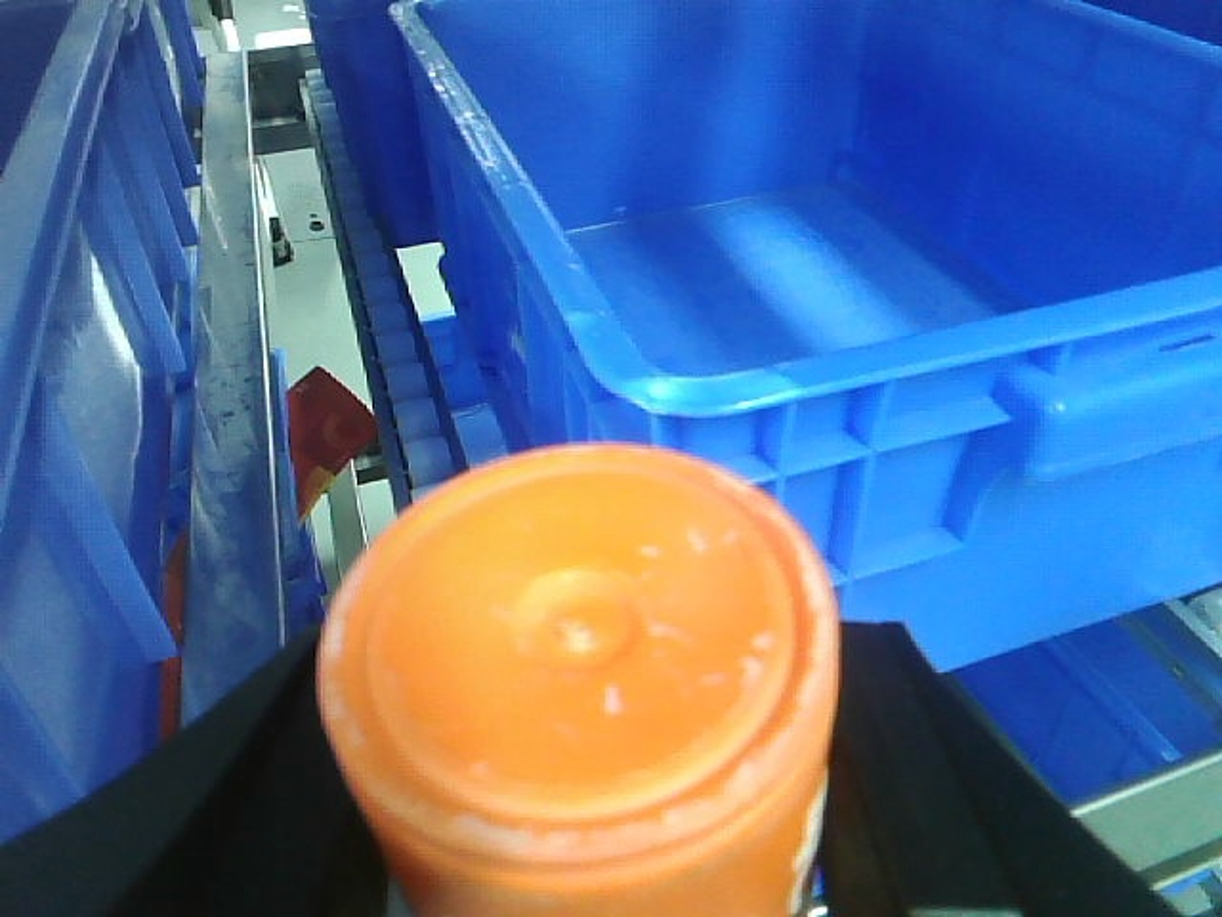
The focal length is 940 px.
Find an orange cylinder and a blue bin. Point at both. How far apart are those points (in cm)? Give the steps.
Orange cylinder: pixel (577, 652), depth: about 8.4 cm
Blue bin: pixel (764, 383), depth: about 22.3 cm
Offset across the image: about 5.2 cm
Depth offset = 22.3 - 8.4 = 13.9 cm
Straight-line distance = sqrt(offset across the image^2 + depth offset^2) = sqrt(5.2^2 + 13.9^2) = 14.8 cm
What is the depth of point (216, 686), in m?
0.333
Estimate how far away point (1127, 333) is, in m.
0.249
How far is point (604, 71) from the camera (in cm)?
58.9
